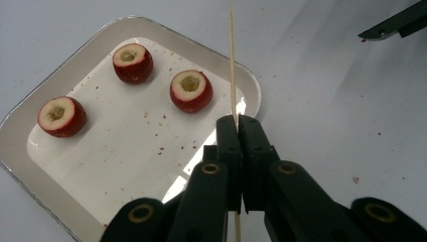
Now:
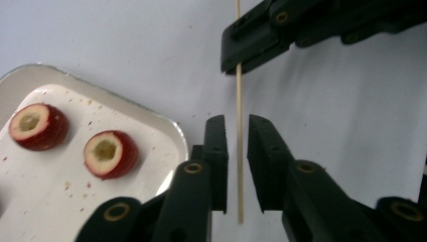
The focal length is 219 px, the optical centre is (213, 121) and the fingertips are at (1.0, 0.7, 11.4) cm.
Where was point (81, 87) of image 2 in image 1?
[168, 39]
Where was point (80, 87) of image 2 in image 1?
[166, 39]
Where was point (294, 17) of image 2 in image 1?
out of view
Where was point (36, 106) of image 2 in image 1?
[135, 45]
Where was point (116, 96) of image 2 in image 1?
[201, 46]
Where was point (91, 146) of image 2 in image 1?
[178, 78]
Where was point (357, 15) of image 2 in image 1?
out of view
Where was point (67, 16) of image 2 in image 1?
out of view
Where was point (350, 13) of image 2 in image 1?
out of view
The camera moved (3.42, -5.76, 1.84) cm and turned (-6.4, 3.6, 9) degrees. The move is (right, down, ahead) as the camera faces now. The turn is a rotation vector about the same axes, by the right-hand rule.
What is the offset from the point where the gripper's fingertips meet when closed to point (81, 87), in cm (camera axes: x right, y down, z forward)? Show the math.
In image 1: (168, 39)
Lens distortion: small
Without the rotation = (168, 39) rotated by (6.4, -3.6, -9) degrees = (136, 18)
Shift in y = 18 − 87 = -69 px
Pixels from centre = 18 − 121 = -103 px
Depth = (focal length × move down − pixels from centre × move ahead) / shift = (219 × (-5.76) − (-103) × 1.84) / (-69) = (-1261.44 − (-189.52)) / (-69) = -1071.92 / (-69) = 15.5 cm
Right of the camera ≈ -9.5 cm
Down from the camera ≈ -2.4 cm
Offset = (right, down, depth) − fingertips = (-9.5, -2.4, 15.5) − (1.0, 0.7, 11.4) = (-10.5, -3.1, 4.1) cm
If I closed now, would that point be between the fingertips? no
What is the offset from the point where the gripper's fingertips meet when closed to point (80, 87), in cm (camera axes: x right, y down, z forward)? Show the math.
In image 1: (166, 39)
Lens distortion: small
Without the rotation = (166, 39) rotated by (6.4, -3.6, -9) degrees = (134, 18)
Shift in y = 18 − 87 = -69 px
Pixels from centre = 18 − 121 = -103 px
Depth = (focal length × move down − pixels from centre × move ahead) / shift = (219 × (-5.76) − (-103) × 1.84) / (-69) = (-1261.44 − (-189.52)) / (-69) = -1071.92 / (-69) = 15.5 cm
Right of the camera = (x − centre x) × depth / focal length = (80 − 213) × 15.5 / 219 = -9.4 cm
Down from the camera = (y − centre y) × depth / focal length = (87 − 121) × 15.5 / 219 = -2.4 cm
Offset = (right, down, depth) − fingertips = (-9.4, -2.4, 15.5) − (1.0, 0.7, 11.4) = (-10.4, -3.1, 4.1) cm
If I closed now, would that point be between the fingertips? no
